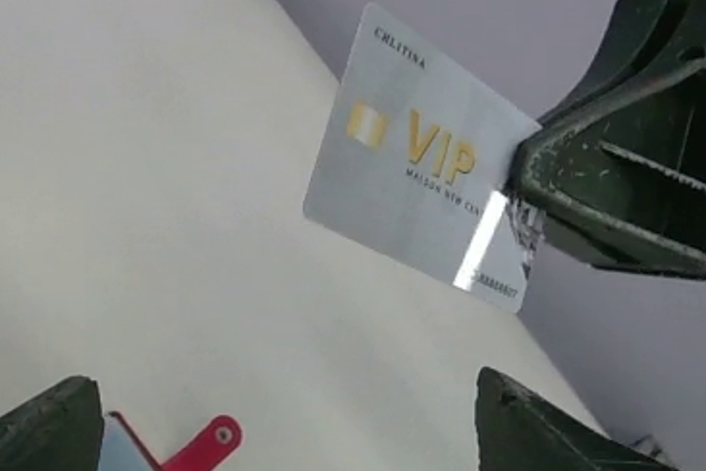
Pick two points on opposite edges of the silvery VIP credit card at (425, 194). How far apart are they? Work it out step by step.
Actual span ≈ 5.2 cm
Edges: (396, 260), (477, 80)
Apparent span = √((477 − 396)² + (260 − 80)²) = 197 px
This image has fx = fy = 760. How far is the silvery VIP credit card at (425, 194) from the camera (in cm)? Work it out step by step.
Distance from the camera = focal length × actual span / apparent span = 760 × 5.2 / 197 = 20.1 cm
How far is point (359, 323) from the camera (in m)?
0.624
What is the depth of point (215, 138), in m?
0.662
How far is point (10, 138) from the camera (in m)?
0.514
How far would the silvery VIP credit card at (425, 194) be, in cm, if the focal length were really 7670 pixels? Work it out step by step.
Distance from the camera = focal length × actual span / apparent span = 7670 × 5.2 / 197 = 202.5 cm
